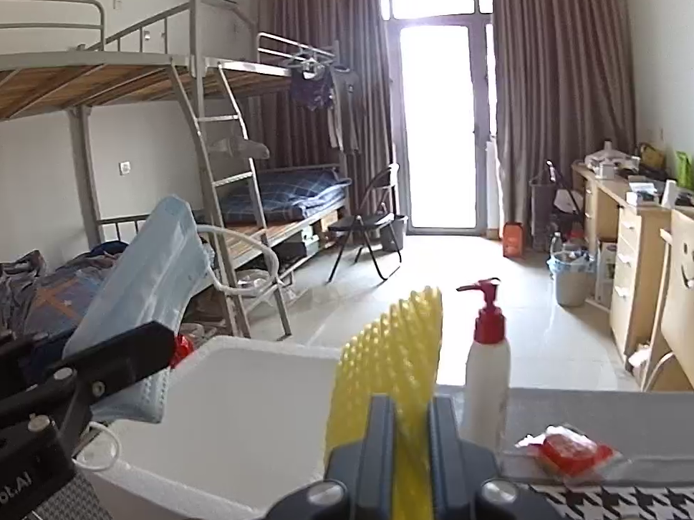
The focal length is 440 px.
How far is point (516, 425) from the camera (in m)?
0.47
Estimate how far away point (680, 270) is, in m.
1.08
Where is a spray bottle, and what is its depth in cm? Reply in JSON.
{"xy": [486, 371], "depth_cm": 35.6}
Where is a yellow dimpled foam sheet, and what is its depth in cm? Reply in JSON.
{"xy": [394, 355], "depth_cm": 14.4}
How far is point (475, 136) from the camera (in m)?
3.66
